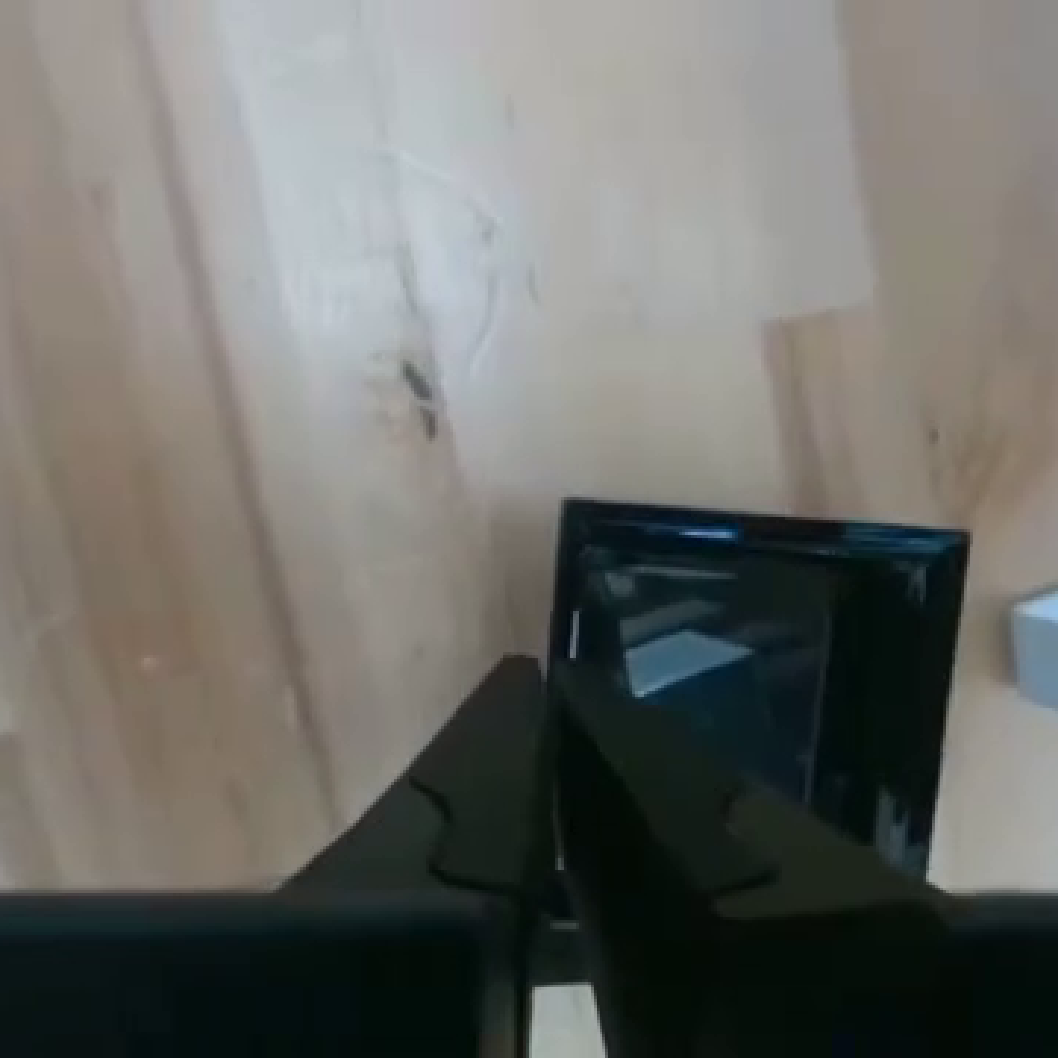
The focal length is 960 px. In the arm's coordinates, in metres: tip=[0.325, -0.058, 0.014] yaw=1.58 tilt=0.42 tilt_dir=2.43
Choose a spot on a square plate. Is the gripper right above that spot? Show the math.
Square plate: pixel (809, 662)
Spot straight below the gripper: (485, 661)
Error right in the picture ≈ 0.039 m
Error up in the picture ≈ 0.002 m
Picture right, in the arm's axes = (cos(yaw), sin(yaw)) = (cos(1.58), sin(1.58)) = (-0.009, 1.000)
Picture up, in the arm's axes = (-sin(yaw), cos(yaw)) = (-1.000, -0.009)
Move = error right · picture right + error up · picture up = 0.039 · (-0.009, 1.000) + 0.002 · (-1.000, -0.009) = (-0.002, 0.039) m
Goal = tip + move = (0.325, -0.058) + (-0.002, 0.039) = (0.323, -0.019) m
Distance to move = √((-0.002)² + 0.039²) = 0.039 m
Lined up (within 0.02 m)? 0.039 ≥ 0.02, so no
